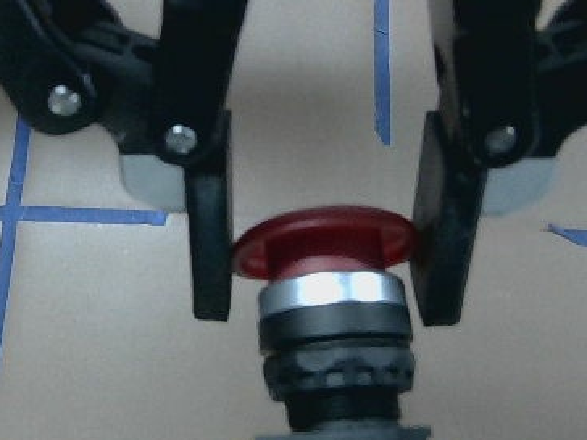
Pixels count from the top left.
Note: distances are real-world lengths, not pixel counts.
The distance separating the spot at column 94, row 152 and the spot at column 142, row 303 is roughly 106 mm.
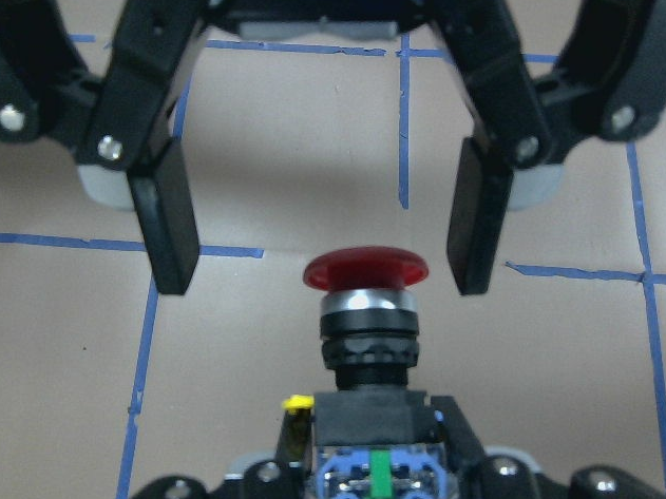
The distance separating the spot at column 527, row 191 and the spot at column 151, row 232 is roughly 90 mm.
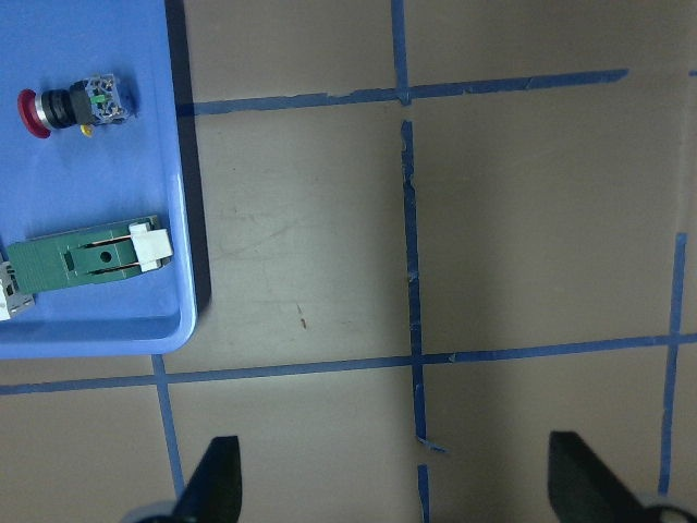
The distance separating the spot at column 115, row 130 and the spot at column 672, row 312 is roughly 515 mm.
